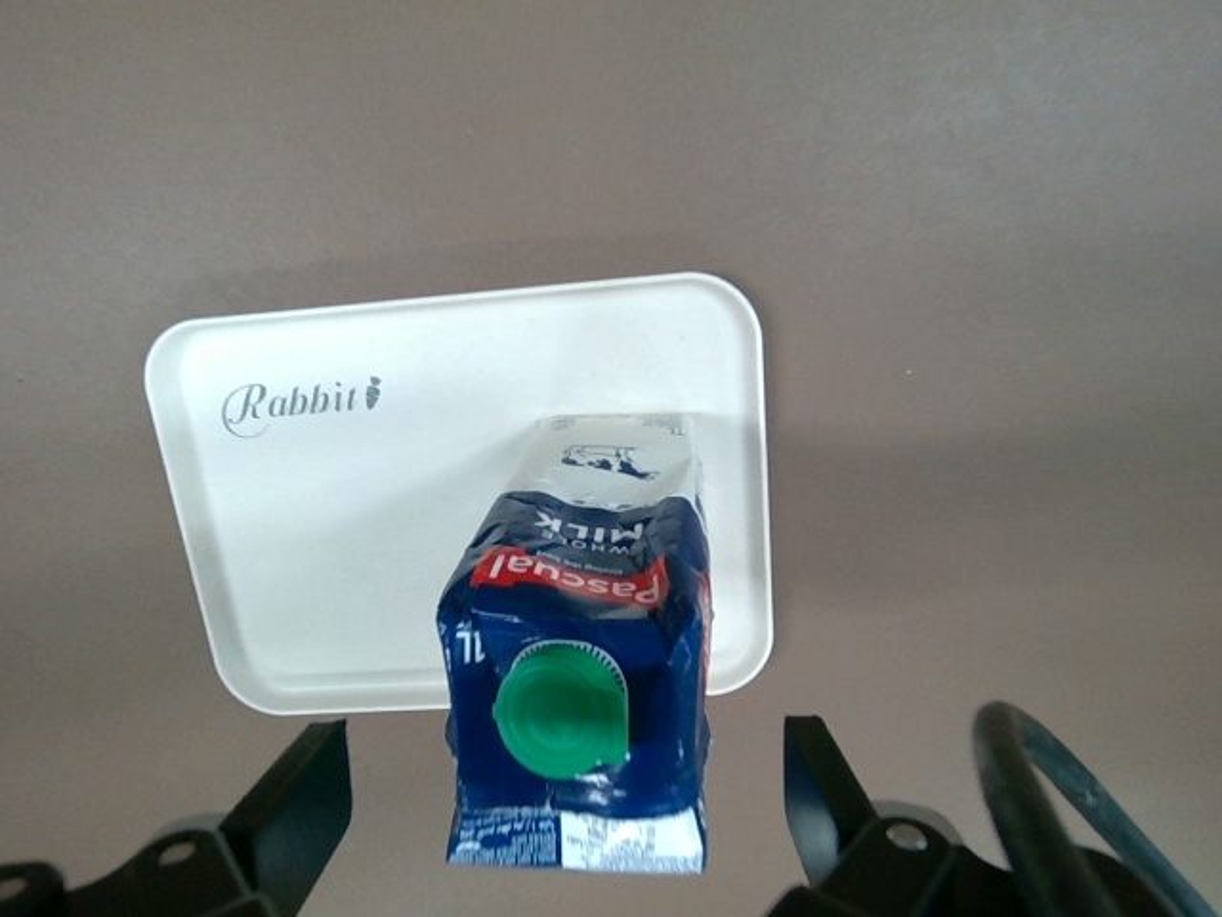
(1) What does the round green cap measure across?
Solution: 0.032 meters
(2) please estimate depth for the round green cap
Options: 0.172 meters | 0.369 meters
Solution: 0.172 meters
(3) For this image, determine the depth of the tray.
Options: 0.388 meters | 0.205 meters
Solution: 0.388 meters
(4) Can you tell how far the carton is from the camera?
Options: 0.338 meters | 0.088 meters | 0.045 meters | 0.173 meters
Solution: 0.173 meters
